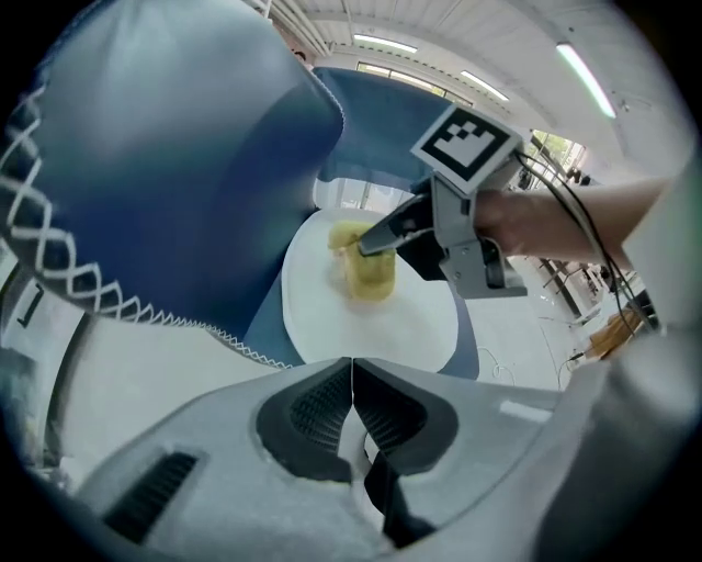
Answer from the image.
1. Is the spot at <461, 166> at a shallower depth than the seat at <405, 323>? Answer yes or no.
Yes.
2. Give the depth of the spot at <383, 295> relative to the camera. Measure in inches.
8.2 in from the camera.
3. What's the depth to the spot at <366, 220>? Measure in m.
Estimated at 0.394 m.
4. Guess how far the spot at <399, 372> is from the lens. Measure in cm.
It's about 8.0 cm away.
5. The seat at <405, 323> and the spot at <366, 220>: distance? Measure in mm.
~268 mm
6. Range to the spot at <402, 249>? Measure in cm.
About 18.8 cm from the camera.
